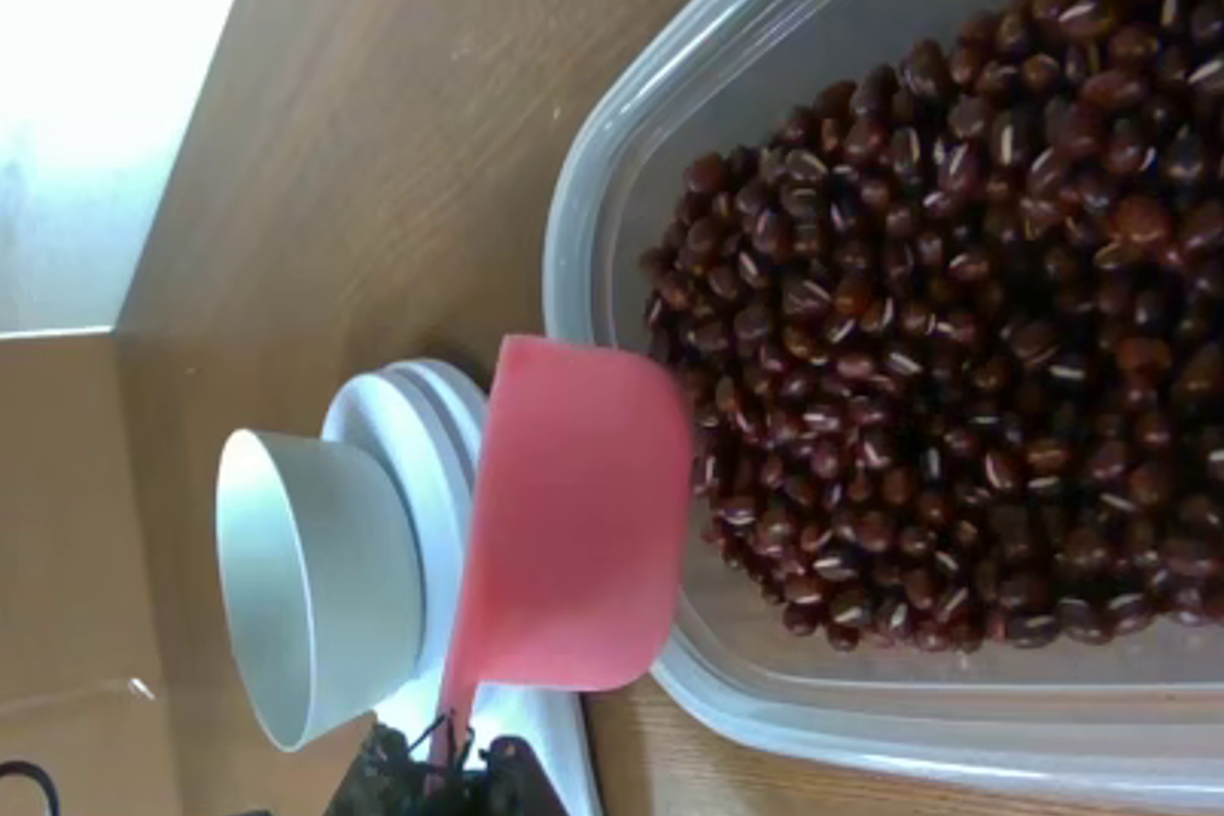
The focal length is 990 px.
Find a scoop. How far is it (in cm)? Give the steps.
Position in the image: (573, 564)
Endpoints: (469, 545), (676, 580)
Apparent span = √((676 - 469)² + (580 - 545)²) = 210 px
Physical span ≈ 2.4 cm
Distance = focal length × physical span / apparent span = 990 × 2.4 / 210 = 11.3 cm
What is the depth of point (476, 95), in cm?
36.7
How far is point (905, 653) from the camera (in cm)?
15.7
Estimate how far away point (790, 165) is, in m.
0.170
